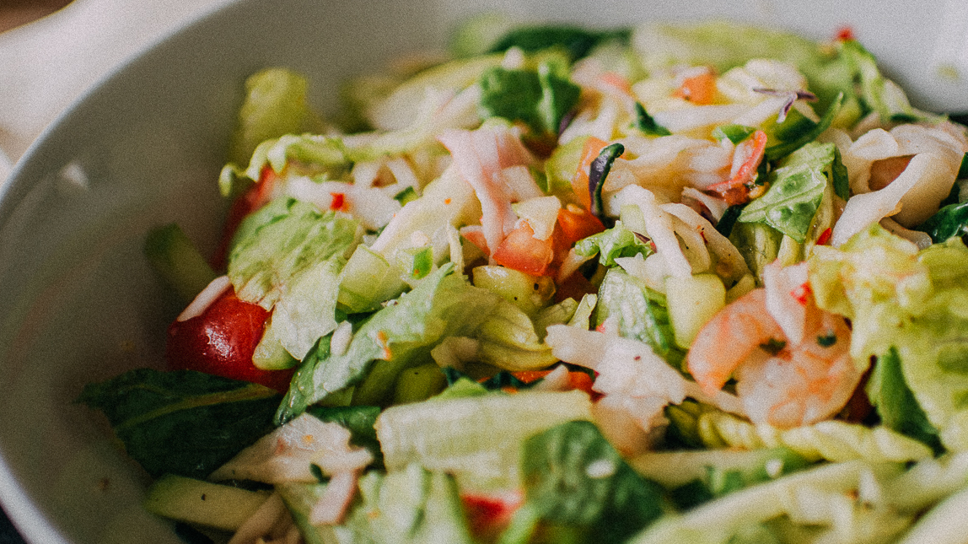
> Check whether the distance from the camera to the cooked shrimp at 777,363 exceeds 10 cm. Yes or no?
Yes
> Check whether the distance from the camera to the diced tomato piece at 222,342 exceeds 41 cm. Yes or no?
No
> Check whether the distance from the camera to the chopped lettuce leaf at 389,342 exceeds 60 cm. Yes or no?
No
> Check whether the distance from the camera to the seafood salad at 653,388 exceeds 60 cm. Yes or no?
No
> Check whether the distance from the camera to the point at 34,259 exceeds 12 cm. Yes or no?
Yes
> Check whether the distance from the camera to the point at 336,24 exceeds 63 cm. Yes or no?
No
